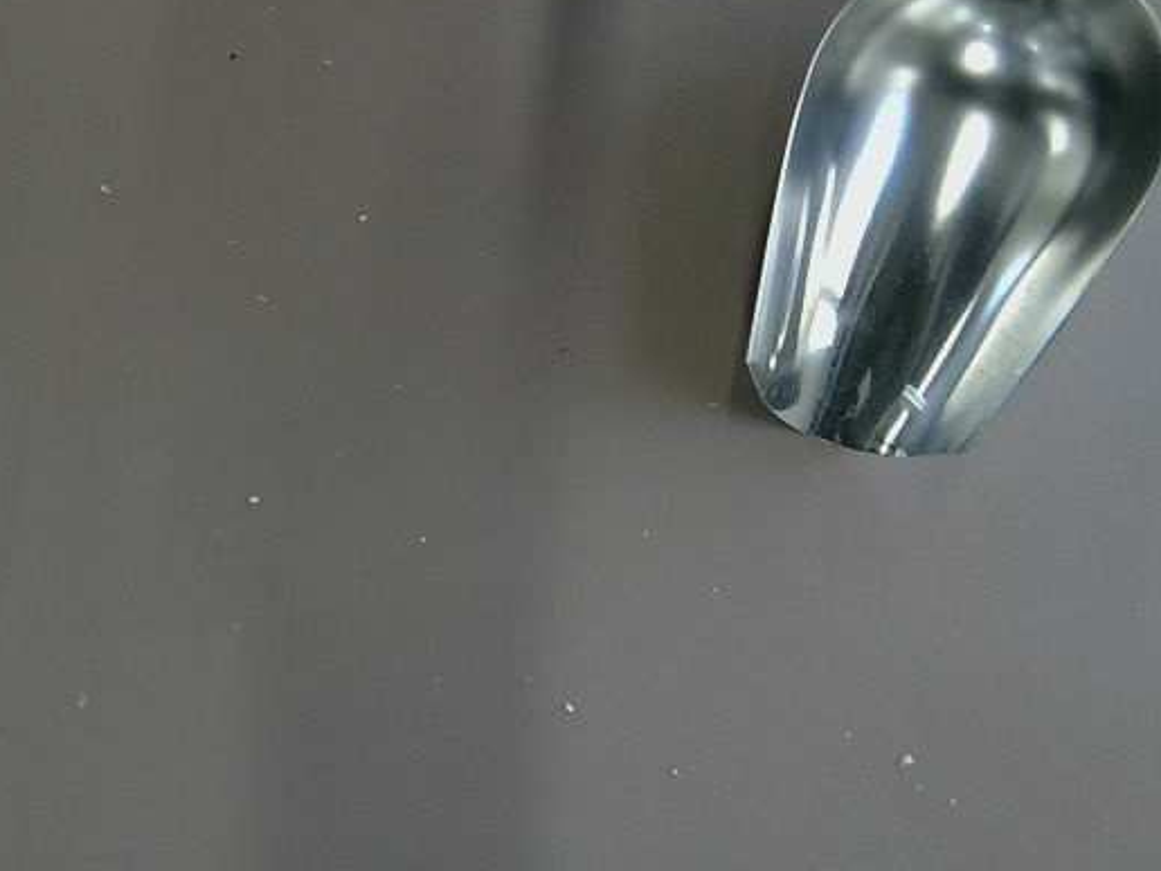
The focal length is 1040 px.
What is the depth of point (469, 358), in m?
0.327
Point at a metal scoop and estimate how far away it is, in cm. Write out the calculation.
Pixel: (955, 196)
Endpoints: (834, 19), (1132, 218)
Apparent size = √((1132 − 834)² + (218 − 19)²) = 358 px
Physical size ≈ 9.7 cm
Distance = focal length × physical size / apparent size = 1040 × 9.7 / 358 = 28.2 cm
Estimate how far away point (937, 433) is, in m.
0.296
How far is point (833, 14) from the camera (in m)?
0.324
